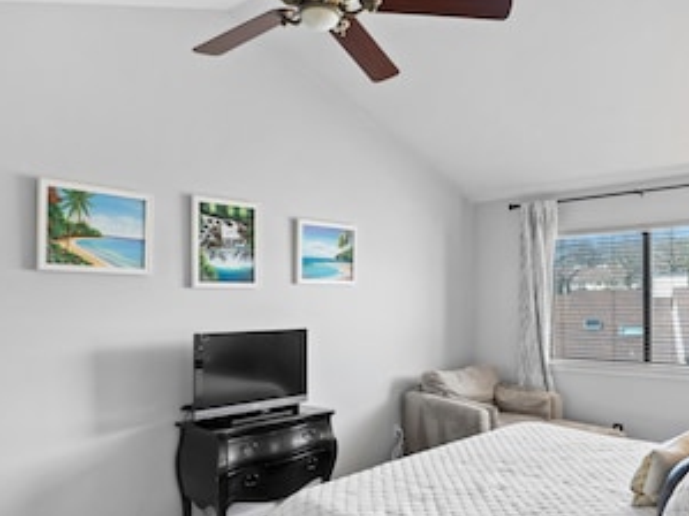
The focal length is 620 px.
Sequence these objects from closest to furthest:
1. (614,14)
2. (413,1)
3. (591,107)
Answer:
(413,1), (614,14), (591,107)

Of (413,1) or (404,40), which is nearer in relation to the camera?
(413,1)

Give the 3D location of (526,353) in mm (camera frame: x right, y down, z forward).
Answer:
(1550, 808, 5049)

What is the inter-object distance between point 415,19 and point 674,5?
4.61 feet

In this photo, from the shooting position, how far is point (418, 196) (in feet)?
16.8

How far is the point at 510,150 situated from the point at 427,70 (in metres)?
1.00

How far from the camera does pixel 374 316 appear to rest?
4716 mm

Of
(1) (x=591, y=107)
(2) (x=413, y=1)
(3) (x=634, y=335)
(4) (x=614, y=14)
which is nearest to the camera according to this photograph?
(2) (x=413, y=1)

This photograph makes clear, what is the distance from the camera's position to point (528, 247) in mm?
5089

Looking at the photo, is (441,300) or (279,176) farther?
(441,300)

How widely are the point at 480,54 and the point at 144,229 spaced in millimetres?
2194

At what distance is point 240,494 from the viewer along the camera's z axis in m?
3.37

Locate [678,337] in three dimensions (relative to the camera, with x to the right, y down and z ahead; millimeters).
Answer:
(2516, 598, 4352)

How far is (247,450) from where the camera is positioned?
340 centimetres

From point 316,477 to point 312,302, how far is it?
46.1 inches

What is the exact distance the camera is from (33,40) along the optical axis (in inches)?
129

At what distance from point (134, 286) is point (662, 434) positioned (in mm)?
3719

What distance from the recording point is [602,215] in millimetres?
4788

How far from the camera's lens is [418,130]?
4.80m

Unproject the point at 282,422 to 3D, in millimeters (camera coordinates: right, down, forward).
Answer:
(-327, 944, 3599)

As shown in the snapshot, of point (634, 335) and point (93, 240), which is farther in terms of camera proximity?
point (634, 335)

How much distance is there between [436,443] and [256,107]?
2.62 meters

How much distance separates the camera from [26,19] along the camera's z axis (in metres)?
3.25
